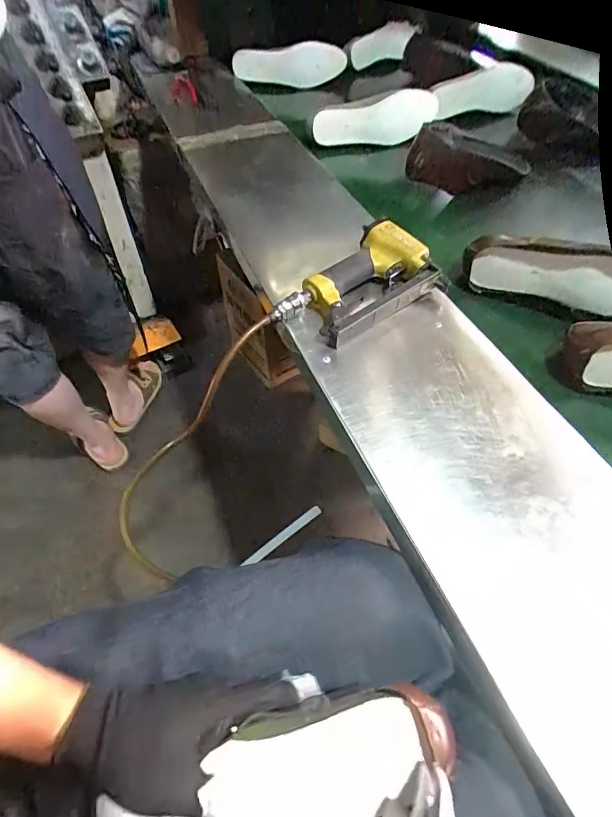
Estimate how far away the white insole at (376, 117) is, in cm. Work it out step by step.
Edge pixels: (312, 137), (439, 106)
Actual size ≈ 28.6 cm
Apparent size = sqrt((439 - 312)^2 + (137 - 106)^2) = 131 px
Focal length ≈ 450 px
Depth = focal length * actual size / apparent size = 450 * 28.6 / 131 = 98.2 cm
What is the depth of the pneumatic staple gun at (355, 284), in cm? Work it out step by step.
Edge pixels: (274, 321), (408, 232)
Actual size ≈ 20.9 cm
Apparent size = sqrt((408 - 274)^2 + (321 - 232)^2) = 161 px
Depth = focal length * actual size / apparent size = 450 * 20.9 / 161 = 58.4 cm
